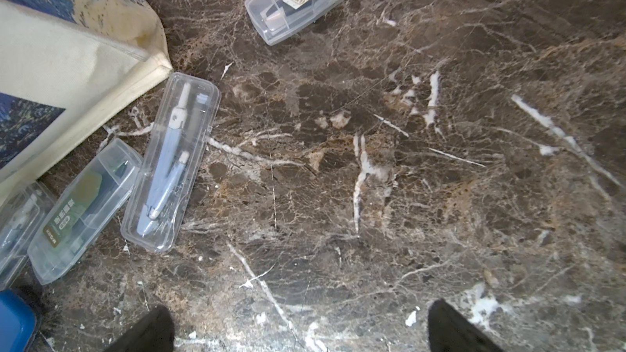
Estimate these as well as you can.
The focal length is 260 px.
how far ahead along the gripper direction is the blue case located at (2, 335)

The approach depth from the fingertips to the blue case located at (2, 335) is about 8.0 cm.

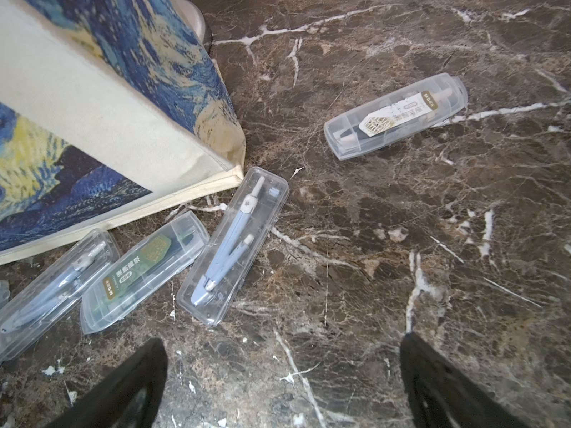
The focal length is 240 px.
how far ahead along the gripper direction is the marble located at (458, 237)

The approach depth from the fingertips to the marble located at (458, 237) is about 11.2 cm.

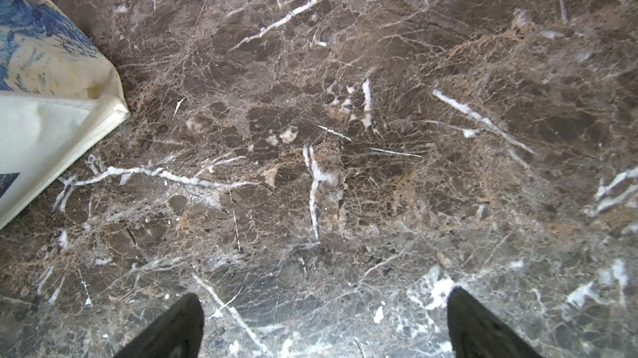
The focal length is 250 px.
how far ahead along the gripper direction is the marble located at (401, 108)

The approach depth from the fingertips to the marble located at (401, 108) is about 14.1 cm.

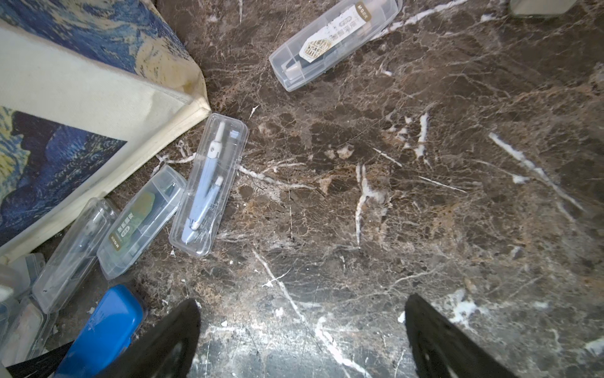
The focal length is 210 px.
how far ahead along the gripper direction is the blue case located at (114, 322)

The approach depth from the fingertips to the blue case located at (114, 322) is about 7.6 cm.

